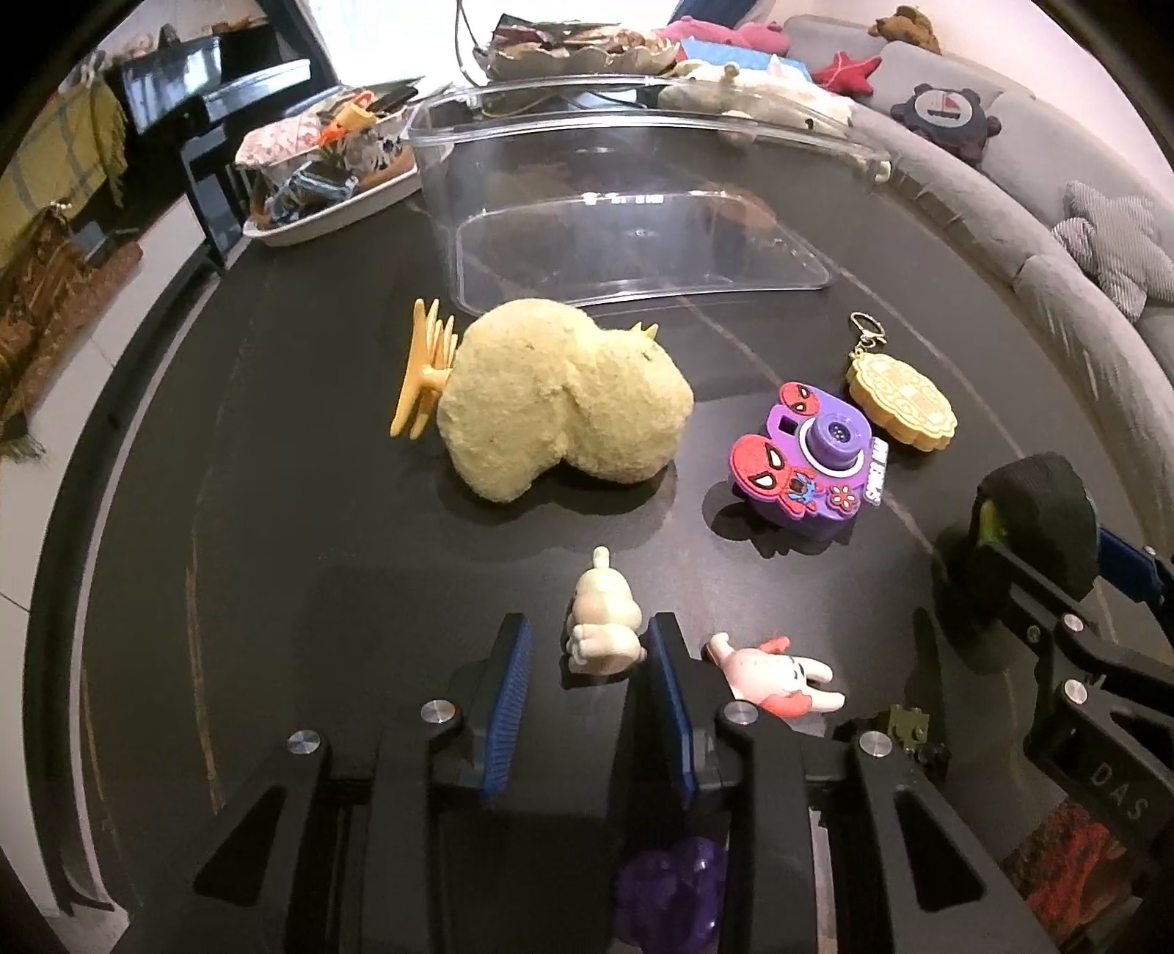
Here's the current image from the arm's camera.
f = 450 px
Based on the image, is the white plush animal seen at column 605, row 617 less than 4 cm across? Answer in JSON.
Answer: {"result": true}
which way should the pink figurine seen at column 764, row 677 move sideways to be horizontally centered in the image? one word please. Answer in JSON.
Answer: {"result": "left"}
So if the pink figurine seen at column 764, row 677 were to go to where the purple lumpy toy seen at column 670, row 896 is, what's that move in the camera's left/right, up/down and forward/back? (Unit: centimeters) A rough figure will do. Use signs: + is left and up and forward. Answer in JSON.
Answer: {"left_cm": 3, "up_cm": -5, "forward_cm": -3}
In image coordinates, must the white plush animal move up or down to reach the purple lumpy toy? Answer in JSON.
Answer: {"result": "down"}
